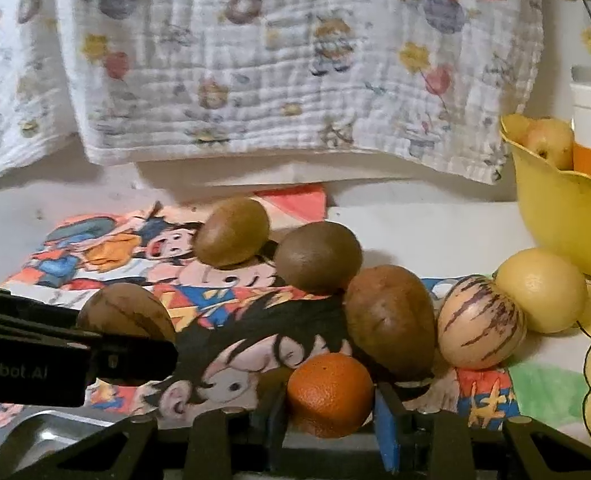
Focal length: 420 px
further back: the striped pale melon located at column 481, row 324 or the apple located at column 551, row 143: the apple
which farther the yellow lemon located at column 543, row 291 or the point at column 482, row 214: the point at column 482, row 214
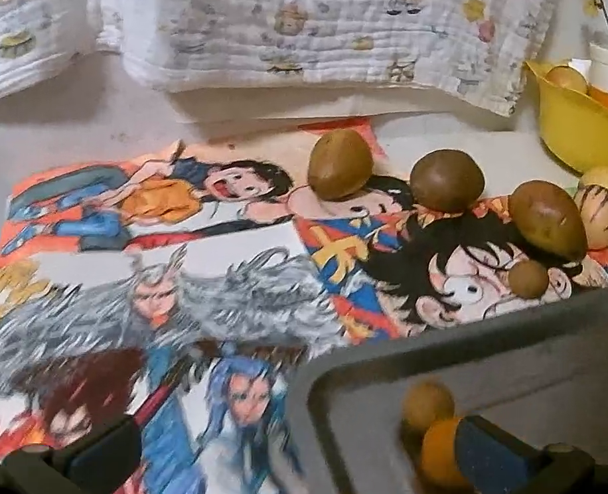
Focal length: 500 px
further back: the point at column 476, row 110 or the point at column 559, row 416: the point at column 476, row 110
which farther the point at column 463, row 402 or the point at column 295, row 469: the point at column 463, row 402
